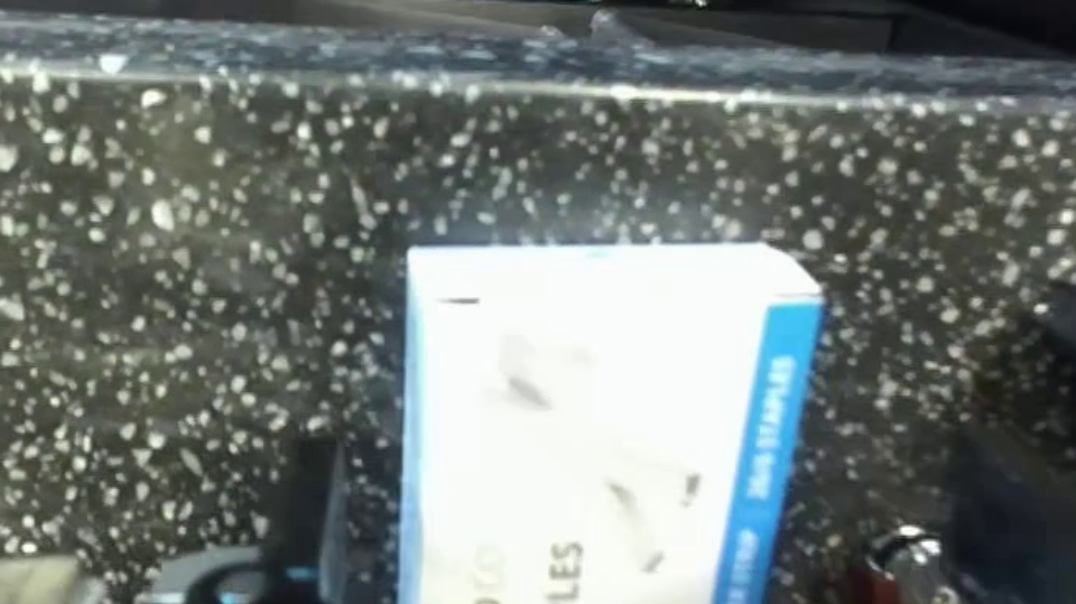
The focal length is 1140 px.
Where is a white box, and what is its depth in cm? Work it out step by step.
Location: (604, 357)
Endpoints: (404, 482), (784, 494)
Size in pixels = sqrt((784 - 404)^2 + (494 - 482)^2) = 380 px
True size ≈ 5.7 cm
Depth = focal length * true size / size in pixels = 1140 * 5.7 / 380 = 17.1 cm
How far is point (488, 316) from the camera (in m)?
0.15
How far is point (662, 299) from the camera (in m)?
0.16
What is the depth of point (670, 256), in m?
0.17
